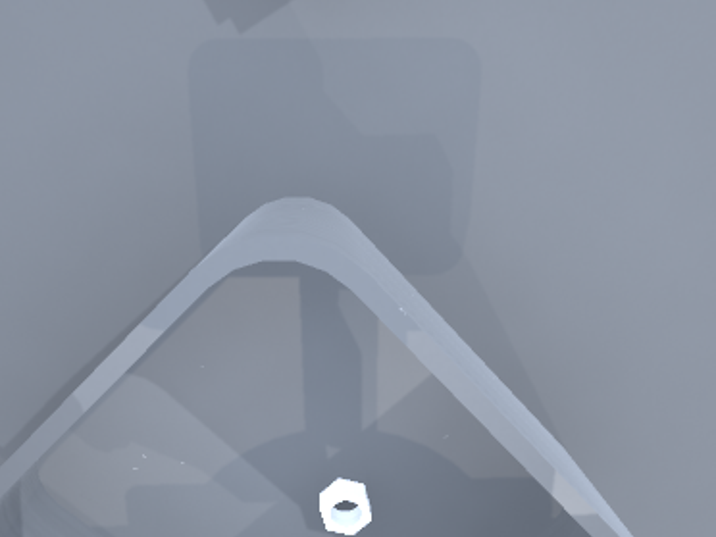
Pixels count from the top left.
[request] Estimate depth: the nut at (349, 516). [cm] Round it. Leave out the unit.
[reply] 11
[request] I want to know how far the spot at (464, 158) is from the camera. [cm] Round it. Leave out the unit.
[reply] 10
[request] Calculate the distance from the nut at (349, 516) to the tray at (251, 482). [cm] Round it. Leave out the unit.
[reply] 2
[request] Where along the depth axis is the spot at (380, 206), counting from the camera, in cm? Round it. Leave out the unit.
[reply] 10
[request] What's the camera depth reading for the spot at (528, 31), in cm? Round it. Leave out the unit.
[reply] 10
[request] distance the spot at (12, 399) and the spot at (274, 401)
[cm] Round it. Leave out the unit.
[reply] 5
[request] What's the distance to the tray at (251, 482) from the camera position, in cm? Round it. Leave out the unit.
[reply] 11
